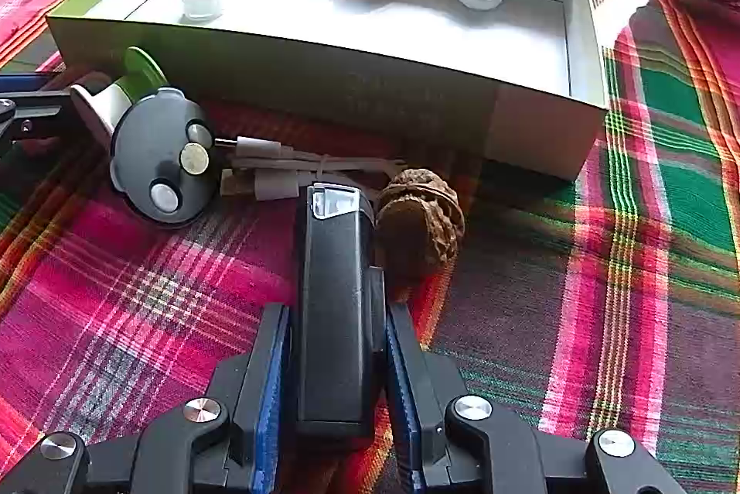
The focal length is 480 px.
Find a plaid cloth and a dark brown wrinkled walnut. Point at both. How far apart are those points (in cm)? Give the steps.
Plaid cloth: at (726, 293), depth ≈ 12.4 cm
Dark brown wrinkled walnut: at (421, 226), depth ≈ 12.1 cm
Difference in the image plane ≈ 12.1 cm
Depth difference = 12.4 − 12.1 = 0.3 cm
Distance = √(difference in the image plane² + depth difference²) = √(12.1² + 0.3²) = 12.1 cm
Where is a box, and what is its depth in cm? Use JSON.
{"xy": [314, 41], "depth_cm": 15.2}
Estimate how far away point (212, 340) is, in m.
0.128
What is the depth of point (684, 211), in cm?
14.4
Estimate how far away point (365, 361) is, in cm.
9.8
